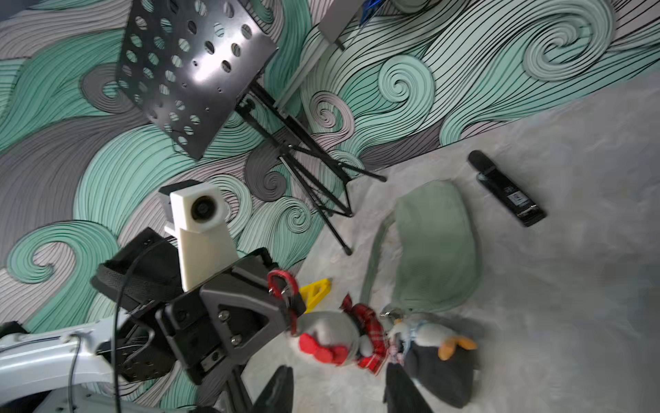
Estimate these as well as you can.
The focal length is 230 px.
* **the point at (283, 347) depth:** 57.6 cm
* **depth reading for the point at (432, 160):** 56.7 cm
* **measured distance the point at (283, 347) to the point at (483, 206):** 53.6 cm
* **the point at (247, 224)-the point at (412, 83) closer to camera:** the point at (412, 83)
